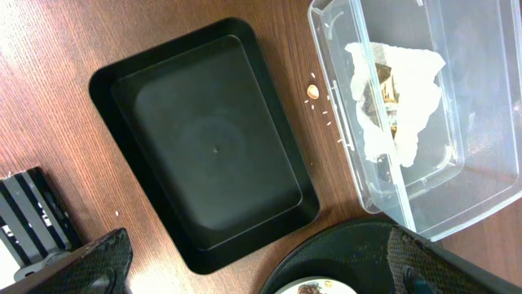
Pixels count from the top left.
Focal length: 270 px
gripper tip distance to the shallow black tray at pixel column 185, row 99 - 27.0 cm
